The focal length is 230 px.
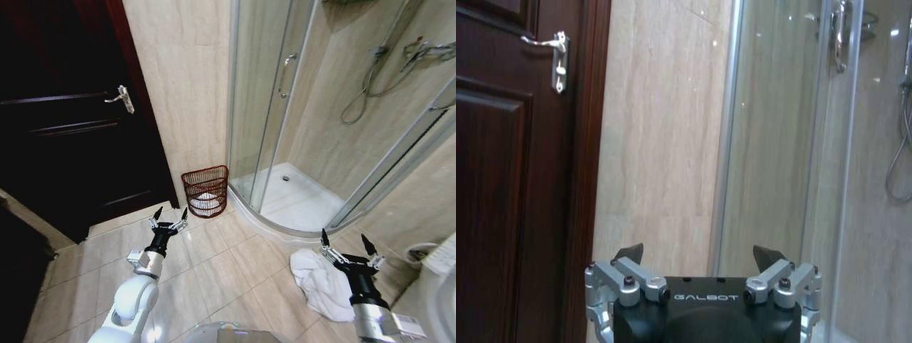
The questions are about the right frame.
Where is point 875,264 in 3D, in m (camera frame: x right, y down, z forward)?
(0.988, 0.355, 1.215)

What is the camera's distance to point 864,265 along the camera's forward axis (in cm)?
125.3

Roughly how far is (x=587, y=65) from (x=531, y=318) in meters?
0.65

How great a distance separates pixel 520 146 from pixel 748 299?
814mm

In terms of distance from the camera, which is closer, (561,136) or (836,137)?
(836,137)

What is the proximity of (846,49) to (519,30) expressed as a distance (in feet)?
3.13

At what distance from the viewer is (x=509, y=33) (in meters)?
0.68

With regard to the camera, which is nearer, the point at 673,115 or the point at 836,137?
the point at 836,137

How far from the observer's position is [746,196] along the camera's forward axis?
0.90m

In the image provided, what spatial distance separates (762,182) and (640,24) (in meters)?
0.59

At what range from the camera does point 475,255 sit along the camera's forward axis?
0.69 m

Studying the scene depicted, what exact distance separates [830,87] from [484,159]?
3.365ft

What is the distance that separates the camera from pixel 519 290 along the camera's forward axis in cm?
74.8

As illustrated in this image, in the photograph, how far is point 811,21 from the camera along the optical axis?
2.390 ft

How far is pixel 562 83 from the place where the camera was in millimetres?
752

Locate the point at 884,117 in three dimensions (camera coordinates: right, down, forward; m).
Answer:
(1.048, -0.226, 1.234)

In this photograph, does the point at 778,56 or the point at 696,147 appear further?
the point at 696,147

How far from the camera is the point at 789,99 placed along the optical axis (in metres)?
0.78

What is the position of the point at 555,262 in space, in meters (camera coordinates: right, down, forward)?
(-0.450, 0.226, 0.786)

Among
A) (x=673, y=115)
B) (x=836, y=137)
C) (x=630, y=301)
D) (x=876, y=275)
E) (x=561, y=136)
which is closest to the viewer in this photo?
(x=630, y=301)

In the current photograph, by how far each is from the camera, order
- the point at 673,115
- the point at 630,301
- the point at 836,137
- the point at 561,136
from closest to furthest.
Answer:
the point at 630,301, the point at 836,137, the point at 561,136, the point at 673,115

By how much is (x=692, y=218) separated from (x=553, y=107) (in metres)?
0.58

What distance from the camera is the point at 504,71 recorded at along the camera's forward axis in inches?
26.86
